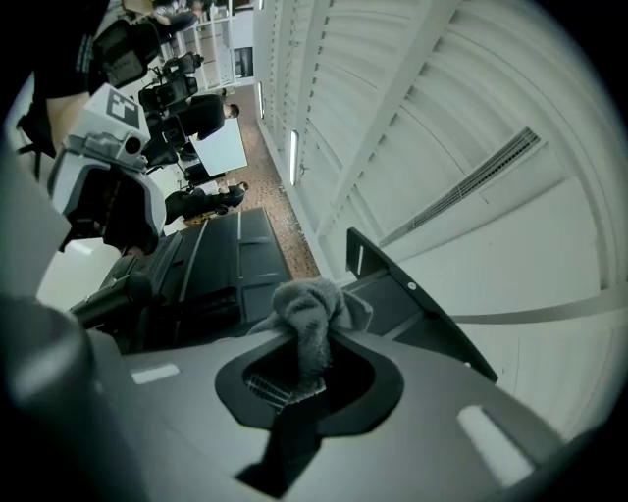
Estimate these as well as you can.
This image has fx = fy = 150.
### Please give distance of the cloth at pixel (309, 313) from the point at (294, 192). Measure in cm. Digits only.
398

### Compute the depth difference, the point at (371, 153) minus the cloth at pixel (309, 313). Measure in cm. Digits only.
129

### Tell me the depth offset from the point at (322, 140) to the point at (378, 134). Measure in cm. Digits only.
-104

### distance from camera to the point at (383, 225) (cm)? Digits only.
165

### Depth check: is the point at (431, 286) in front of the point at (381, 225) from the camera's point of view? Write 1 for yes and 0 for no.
1

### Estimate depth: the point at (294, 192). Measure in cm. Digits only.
373

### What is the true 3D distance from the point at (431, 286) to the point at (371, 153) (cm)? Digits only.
143

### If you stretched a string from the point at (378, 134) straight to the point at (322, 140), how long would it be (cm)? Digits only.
137

